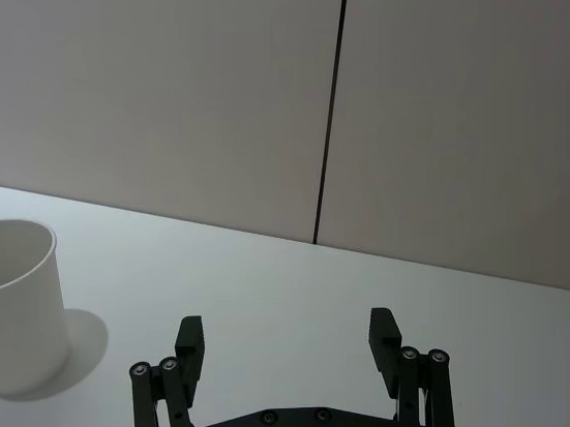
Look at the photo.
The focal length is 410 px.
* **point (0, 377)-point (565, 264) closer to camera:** Point (0, 377)
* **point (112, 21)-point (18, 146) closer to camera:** Point (112, 21)
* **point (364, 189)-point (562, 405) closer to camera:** Point (562, 405)
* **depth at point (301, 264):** 20.2 inches
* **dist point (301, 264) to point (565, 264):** 12.5 inches
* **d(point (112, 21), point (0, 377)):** 15.0 inches
